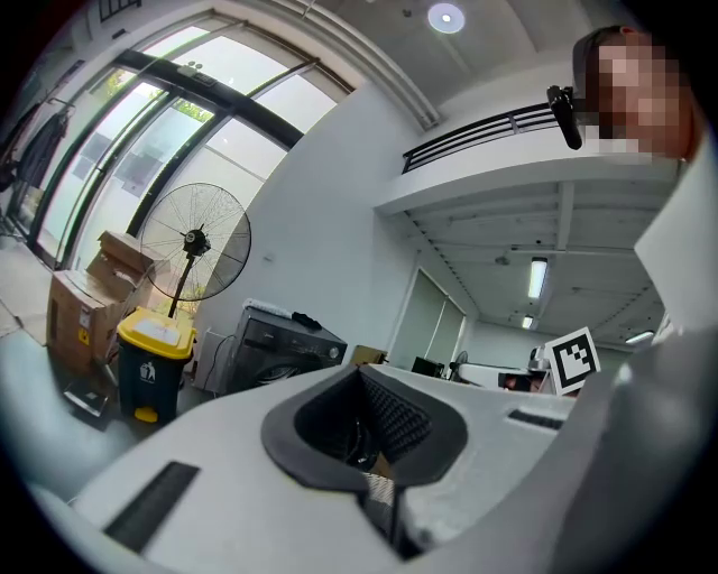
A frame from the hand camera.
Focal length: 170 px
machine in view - yes
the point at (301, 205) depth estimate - 1.46 m
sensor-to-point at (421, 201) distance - 1.58 m
